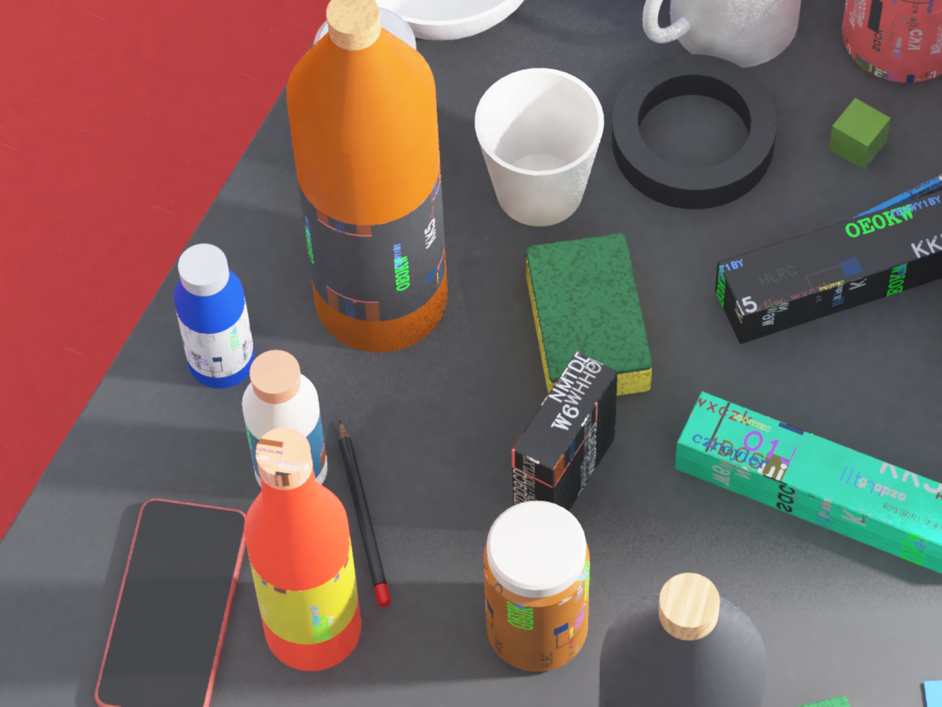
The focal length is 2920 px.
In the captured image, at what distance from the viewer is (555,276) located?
1886 millimetres

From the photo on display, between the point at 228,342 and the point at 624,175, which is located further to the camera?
the point at 624,175

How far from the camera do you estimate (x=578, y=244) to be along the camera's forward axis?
189.7 centimetres

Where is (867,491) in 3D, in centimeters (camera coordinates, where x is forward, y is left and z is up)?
(180.0, -24.4, -8.5)

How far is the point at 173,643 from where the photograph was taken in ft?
5.881

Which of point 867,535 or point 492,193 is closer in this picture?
point 867,535

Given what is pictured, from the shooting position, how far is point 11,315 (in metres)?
2.678

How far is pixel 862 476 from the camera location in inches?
71.08

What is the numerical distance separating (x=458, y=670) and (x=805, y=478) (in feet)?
0.802

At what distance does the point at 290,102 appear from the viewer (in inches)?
67.50

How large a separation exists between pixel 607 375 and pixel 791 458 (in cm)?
13.0

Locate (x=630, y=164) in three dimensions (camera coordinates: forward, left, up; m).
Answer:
(1.942, -0.106, 0.126)

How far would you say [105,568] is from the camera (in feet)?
5.998

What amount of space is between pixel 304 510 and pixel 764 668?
28.1cm

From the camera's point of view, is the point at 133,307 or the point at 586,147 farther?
the point at 133,307

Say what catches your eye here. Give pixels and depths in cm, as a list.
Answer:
- jar (536, 586): 168.3 cm
- sponge (589, 309): 187.3 cm

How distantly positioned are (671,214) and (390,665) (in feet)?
1.226

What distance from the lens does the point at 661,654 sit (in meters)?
1.488
